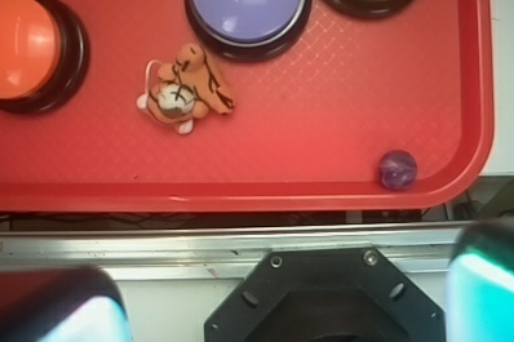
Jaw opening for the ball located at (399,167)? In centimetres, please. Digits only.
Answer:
2.4
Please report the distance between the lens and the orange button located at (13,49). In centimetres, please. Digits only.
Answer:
25.8
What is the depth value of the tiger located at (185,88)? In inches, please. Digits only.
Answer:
10.4
